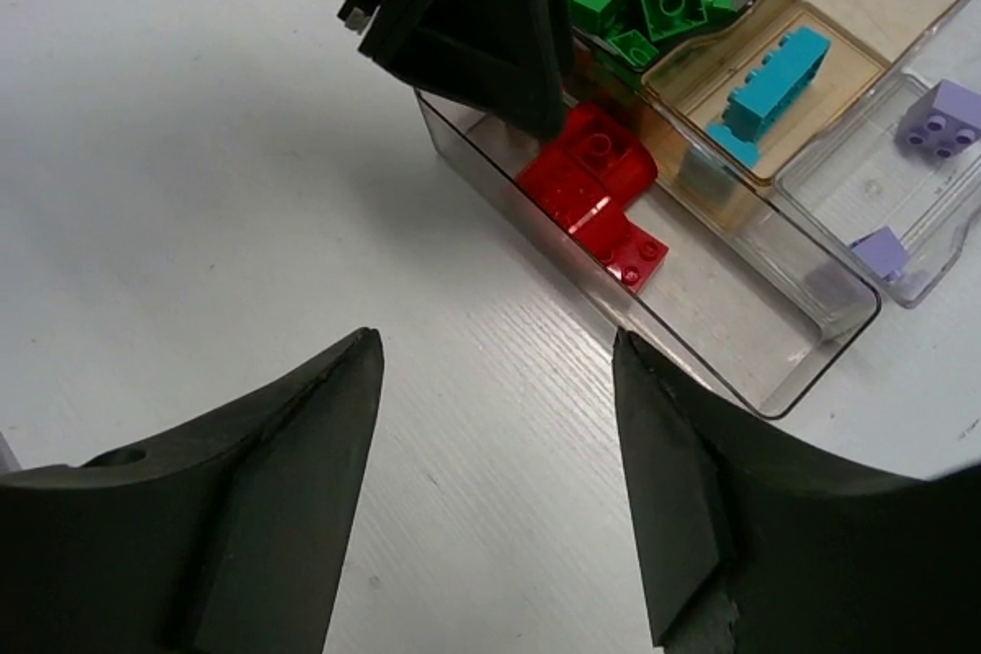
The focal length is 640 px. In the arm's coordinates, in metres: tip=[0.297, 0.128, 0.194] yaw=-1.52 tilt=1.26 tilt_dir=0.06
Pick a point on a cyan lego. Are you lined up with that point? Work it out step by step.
Cyan lego: pixel (790, 67)
Going straight down, the gripper lands at: (521, 441)
Gap right in the picture ≈ 0.143 m
Gap up in the picture ≈ 0.189 m
Picture right, in the arm's axes = (cos(yaw), sin(yaw)) = (cos(-1.52), sin(-1.52)) = (0.051, -0.999)
Picture up, in the arm's axes = (-sin(yaw), cos(yaw)) = (0.999, 0.051)
Move = gap right × picture right + gap up × picture up = 0.143 × (0.051, -0.999) + 0.189 × (0.999, 0.051) = (0.196, -0.133) m
Goal = tip + move = (0.297, 0.128) + (0.196, -0.133) = (0.493, -0.005) m
Length of the move = √(0.196² + (-0.133)²) = 0.237 m
Lined up (within 0.02 m)? 0.237 ≥ 0.02, so no
